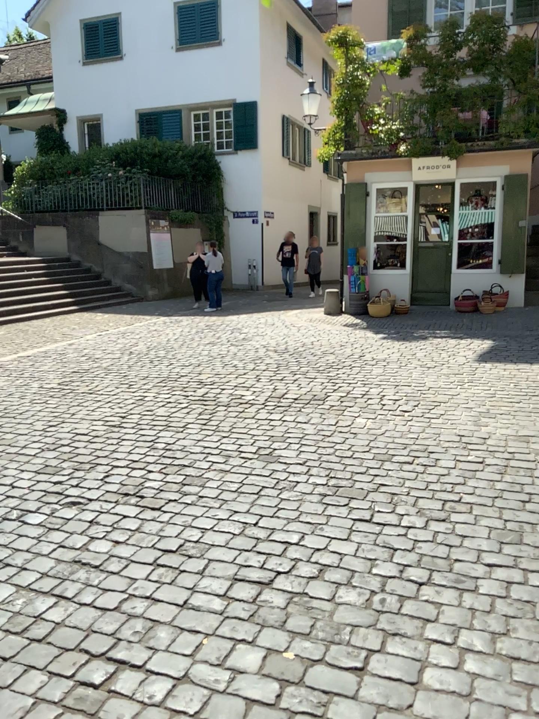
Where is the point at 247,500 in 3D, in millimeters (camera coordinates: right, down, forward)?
(-142, 859, 3596)

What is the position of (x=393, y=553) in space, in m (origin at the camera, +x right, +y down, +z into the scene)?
(0.59, 0.95, 2.89)

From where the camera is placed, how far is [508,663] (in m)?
2.16

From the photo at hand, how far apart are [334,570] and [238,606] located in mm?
492

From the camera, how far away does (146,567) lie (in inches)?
114

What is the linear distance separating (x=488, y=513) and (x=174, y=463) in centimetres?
213

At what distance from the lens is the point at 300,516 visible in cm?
331

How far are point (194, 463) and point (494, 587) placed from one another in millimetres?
2243

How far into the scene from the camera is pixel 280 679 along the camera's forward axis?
2.13m

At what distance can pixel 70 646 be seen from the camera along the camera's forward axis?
7.70ft

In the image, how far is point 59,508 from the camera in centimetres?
358

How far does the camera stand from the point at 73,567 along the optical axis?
291cm

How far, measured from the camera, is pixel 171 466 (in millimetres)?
4207

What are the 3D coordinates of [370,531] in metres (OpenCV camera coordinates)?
(0.52, 0.90, 3.11)

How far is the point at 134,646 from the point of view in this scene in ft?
7.64

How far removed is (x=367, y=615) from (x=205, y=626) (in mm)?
668
